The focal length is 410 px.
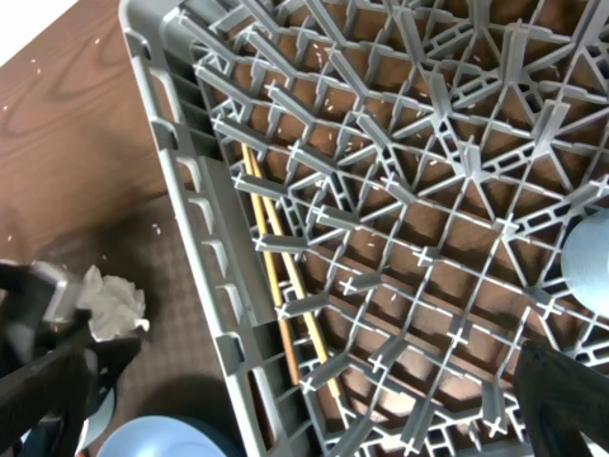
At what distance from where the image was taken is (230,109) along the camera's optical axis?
1.386ft

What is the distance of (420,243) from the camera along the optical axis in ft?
1.13

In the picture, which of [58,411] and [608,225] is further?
[608,225]

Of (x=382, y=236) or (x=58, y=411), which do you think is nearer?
(x=58, y=411)

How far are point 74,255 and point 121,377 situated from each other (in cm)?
16.3

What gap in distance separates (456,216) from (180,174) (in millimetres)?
229

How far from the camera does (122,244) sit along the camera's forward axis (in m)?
0.48

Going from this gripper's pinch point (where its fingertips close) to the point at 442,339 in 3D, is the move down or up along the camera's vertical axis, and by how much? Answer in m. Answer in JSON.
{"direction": "down", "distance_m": 0.055}

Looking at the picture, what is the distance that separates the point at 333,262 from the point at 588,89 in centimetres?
23.3

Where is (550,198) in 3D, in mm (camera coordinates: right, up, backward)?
(181, 22, -302)

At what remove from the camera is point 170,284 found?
0.45 m

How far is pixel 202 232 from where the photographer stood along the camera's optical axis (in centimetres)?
33.7

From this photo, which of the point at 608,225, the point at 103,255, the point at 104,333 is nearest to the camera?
the point at 608,225

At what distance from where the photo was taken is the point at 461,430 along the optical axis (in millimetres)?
316

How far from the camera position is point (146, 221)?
1.540 ft

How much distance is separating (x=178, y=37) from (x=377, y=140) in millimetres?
242

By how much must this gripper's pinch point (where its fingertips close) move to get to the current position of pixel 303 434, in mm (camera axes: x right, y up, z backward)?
(-1, -140, -254)

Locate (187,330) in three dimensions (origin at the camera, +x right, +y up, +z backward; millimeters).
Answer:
(-124, -108, -436)

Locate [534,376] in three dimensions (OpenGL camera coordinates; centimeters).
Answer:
(4.5, -2.9, -7.9)

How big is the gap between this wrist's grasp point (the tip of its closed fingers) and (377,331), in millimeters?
263

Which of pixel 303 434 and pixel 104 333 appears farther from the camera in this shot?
pixel 104 333

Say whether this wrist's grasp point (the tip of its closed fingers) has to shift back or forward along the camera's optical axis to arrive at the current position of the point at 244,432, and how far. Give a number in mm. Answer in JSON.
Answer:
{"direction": "forward", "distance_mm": 199}

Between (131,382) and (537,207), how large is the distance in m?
0.44

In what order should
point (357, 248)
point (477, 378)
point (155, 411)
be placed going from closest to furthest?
1. point (477, 378)
2. point (357, 248)
3. point (155, 411)

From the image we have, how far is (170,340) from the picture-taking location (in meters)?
0.44

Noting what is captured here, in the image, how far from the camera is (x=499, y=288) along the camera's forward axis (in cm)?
31.4

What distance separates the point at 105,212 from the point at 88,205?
0.03 metres
